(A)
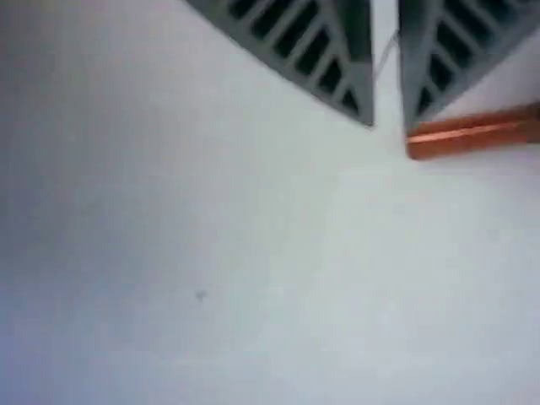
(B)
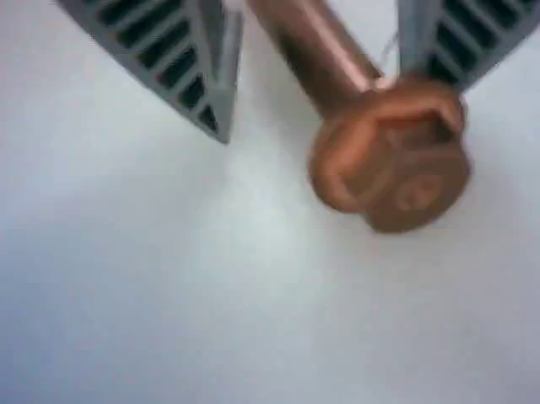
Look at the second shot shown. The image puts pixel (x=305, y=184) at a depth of 0.128 m.
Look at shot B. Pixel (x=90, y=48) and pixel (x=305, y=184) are 0.076 m apart.
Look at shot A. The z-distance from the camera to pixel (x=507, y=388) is 0.205 m.
